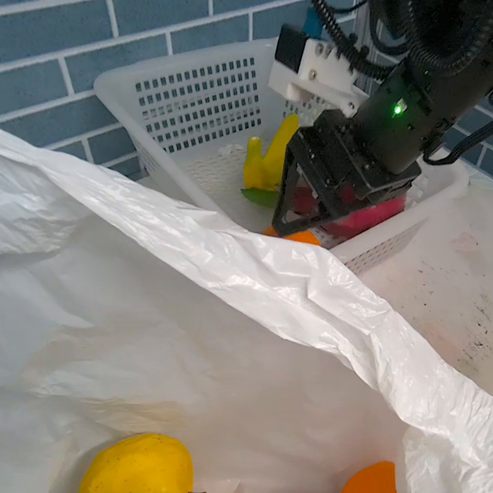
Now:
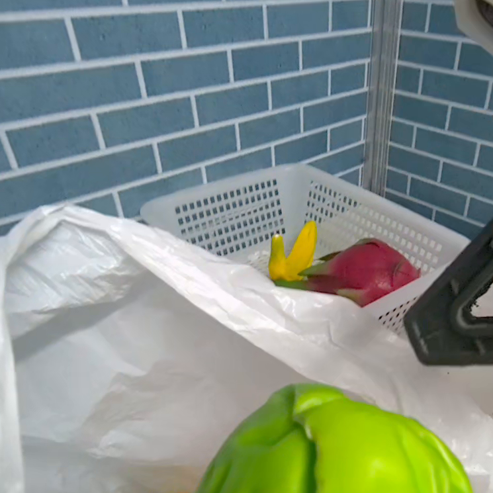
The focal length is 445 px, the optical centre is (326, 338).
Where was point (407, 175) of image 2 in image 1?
hidden
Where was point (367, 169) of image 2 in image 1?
hidden
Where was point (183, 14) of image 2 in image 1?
out of view
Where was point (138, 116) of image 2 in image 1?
out of view
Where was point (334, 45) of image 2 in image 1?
out of view
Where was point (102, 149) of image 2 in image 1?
out of view
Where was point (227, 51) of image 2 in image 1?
out of view
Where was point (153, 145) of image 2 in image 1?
out of view
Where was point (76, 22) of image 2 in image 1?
out of view
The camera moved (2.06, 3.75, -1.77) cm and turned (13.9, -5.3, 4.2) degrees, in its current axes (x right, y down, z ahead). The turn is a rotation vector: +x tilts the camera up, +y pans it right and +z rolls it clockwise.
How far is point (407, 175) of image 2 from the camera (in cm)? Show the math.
In image 1: hidden, so can't triangulate
Depth ≈ 83.7 cm
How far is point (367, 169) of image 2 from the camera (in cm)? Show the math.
In image 1: hidden, so can't triangulate
Depth ≈ 86.0 cm
